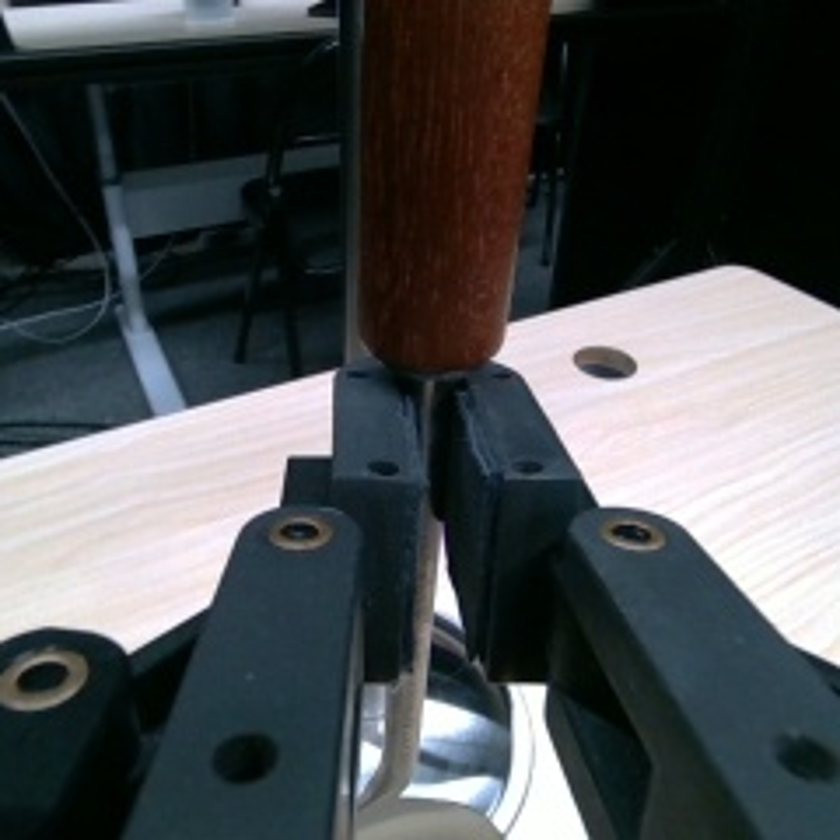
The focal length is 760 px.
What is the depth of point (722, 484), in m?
0.490
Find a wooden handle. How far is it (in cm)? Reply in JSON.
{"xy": [453, 173], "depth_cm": 8.7}
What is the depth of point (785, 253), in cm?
145.7
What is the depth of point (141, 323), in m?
1.841
